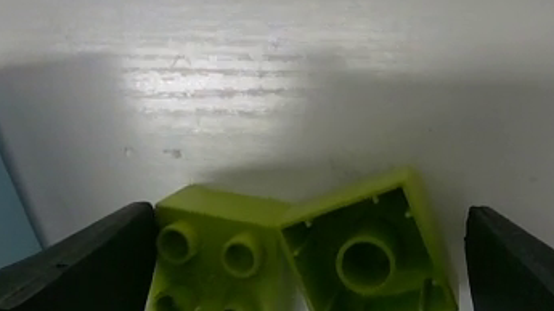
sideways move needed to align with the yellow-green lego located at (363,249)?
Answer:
0.013 m to the right
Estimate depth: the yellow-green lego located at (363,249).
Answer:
0.142 m
